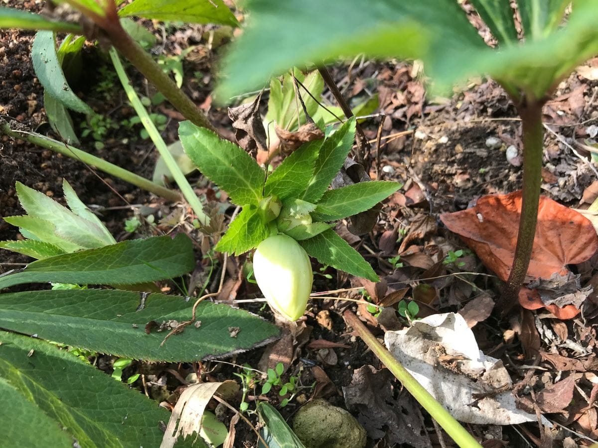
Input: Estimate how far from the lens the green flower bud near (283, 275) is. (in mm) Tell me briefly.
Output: 226 mm or so.
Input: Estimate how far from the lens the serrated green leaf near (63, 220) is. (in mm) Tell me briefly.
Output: 272 mm or so.
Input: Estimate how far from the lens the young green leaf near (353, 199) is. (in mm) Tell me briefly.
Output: 234 mm or so.
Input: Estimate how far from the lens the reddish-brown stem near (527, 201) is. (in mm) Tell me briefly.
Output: 207 mm or so.
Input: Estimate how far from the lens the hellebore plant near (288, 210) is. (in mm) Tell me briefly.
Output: 237 mm or so.
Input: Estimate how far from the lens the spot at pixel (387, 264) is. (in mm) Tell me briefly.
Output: 291 mm or so.
